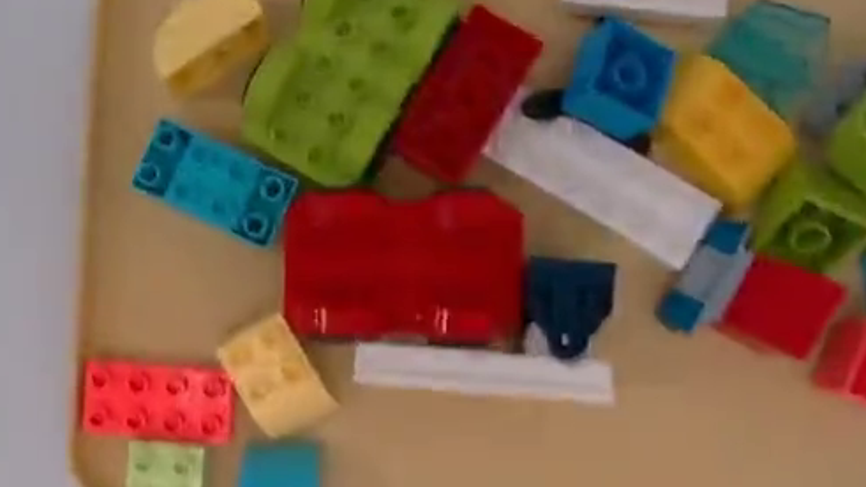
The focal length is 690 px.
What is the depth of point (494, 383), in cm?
26.1
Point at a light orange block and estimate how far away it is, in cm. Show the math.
Location: (276, 374)
Endpoints: (243, 329), (305, 428)
Size in the image = sqrt((305 - 243)^2 + (428 - 329)^2) = 117 px
Physical size: about 5.0 cm
Distance from the camera = focal length * physical size / size in the image = 690 * 5.0 / 117 = 29.5 cm
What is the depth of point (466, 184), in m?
0.294
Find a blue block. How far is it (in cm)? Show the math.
Location: (619, 76)
Endpoints: (574, 57), (664, 102)
Size in the image = sqrt((664 - 574)^2 + (102 - 57)^2) = 101 px
Physical size: about 3.8 cm
Distance from the camera = focal length * physical size / size in the image = 690 * 3.8 / 101 = 26.0 cm
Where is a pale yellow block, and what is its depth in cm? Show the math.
Location: (209, 32)
Endpoints: (158, 73), (258, 2)
Size in the image = sqrt((258 - 158)^2 + (73 - 2)^2) = 123 px
Physical size: about 4.8 cm
Distance from the camera = focal length * physical size / size in the image = 690 * 4.8 / 123 = 26.9 cm
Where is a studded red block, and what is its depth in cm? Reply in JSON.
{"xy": [157, 401], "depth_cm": 29.4}
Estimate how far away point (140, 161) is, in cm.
30.1
